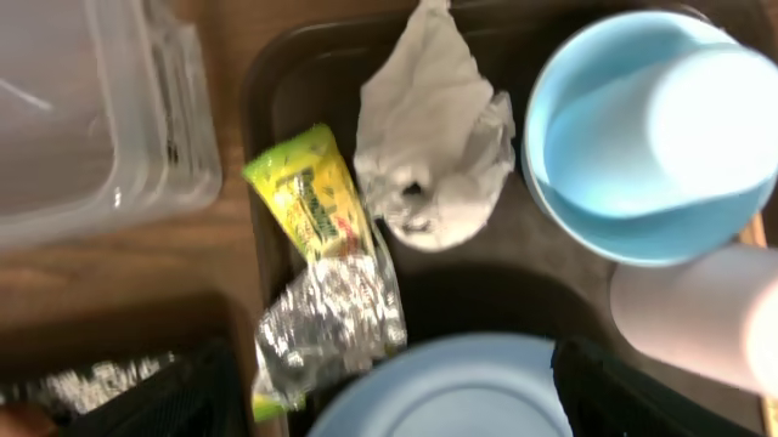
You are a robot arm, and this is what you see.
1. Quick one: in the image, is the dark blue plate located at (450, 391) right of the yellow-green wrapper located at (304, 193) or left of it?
right
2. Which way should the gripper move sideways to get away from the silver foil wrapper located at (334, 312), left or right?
right
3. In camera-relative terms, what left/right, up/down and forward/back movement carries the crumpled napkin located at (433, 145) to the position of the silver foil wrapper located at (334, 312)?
2.1 inches to the left / 3.5 inches down / 0.6 inches forward
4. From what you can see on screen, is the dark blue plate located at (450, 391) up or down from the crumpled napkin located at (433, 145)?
down
